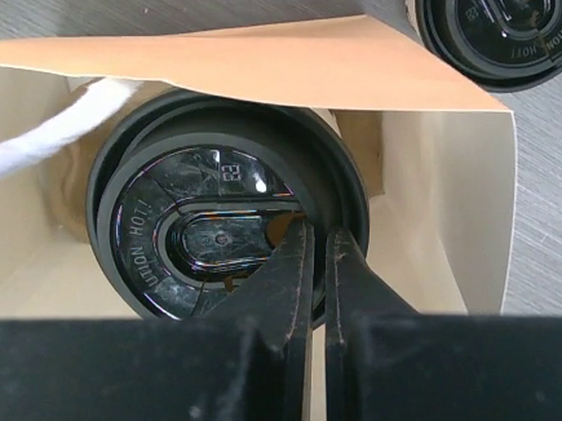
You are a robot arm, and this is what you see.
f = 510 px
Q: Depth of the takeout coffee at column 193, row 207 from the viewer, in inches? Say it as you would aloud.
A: Six inches
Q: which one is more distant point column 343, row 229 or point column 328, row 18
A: Point column 328, row 18
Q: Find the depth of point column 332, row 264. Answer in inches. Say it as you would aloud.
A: Four inches
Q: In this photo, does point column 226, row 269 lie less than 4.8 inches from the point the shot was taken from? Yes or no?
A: No
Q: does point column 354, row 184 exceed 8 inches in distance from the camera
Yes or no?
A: No
